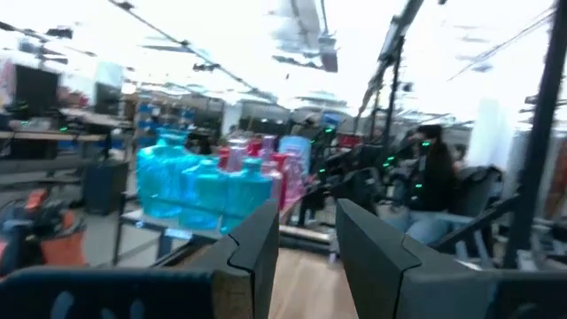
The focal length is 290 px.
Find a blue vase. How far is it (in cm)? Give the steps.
Pixel: (205, 181)
Edges: (201, 228), (206, 160)
Apparent span = sqrt((206 - 201)**2 + (228 - 160)**2) = 68 px
Actual span ~ 9.6 cm
Depth = focal length * actual span / apparent span = 290 * 9.6 / 68 = 40.9 cm
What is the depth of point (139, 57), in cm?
453.4
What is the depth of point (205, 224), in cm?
39.3
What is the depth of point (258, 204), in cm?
38.1
